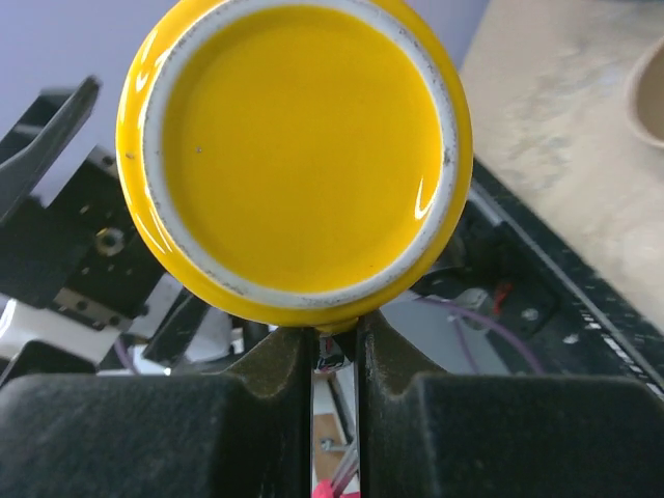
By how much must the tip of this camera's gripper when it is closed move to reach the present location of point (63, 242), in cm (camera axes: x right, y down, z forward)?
(-15.1, -2.3, 7.3)

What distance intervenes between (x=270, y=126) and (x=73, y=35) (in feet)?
1.743

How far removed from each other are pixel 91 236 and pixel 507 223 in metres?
0.459

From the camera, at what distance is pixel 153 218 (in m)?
0.089

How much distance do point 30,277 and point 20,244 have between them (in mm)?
18

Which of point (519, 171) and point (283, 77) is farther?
point (519, 171)

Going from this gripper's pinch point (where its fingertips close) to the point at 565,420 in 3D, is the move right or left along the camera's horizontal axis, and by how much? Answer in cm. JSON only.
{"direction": "right", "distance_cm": 1.9}

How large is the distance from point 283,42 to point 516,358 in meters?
0.488

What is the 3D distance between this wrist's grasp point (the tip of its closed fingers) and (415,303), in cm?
56.1

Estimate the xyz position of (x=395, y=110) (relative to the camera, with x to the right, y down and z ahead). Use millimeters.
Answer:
(14, -35, 99)

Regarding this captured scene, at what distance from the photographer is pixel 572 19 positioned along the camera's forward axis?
433 mm

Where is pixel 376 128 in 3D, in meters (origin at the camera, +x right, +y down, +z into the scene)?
(0.009, -0.030, 0.098)

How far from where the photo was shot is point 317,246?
3.83 inches

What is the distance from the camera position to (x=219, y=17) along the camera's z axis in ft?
0.296

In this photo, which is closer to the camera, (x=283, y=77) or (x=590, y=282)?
(x=283, y=77)

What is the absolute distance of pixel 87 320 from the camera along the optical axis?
24.1cm

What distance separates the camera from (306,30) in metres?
0.096

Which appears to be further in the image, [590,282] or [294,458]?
[590,282]

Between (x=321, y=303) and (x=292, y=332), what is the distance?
1.1 centimetres

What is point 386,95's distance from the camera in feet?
0.324

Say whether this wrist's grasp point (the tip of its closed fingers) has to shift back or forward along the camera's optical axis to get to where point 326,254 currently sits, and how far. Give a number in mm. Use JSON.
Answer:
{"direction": "back", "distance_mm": 52}

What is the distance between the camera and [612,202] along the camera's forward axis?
1.283 feet

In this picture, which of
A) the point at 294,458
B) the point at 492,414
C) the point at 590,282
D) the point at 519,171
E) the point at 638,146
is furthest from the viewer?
the point at 519,171

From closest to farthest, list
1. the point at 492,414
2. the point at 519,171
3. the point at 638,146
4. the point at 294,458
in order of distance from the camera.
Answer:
the point at 492,414, the point at 294,458, the point at 638,146, the point at 519,171

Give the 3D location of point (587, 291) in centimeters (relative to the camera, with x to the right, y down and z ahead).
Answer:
(25.6, 3.8, 41.5)

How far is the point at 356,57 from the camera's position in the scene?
97mm

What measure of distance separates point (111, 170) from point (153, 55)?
17.5 centimetres
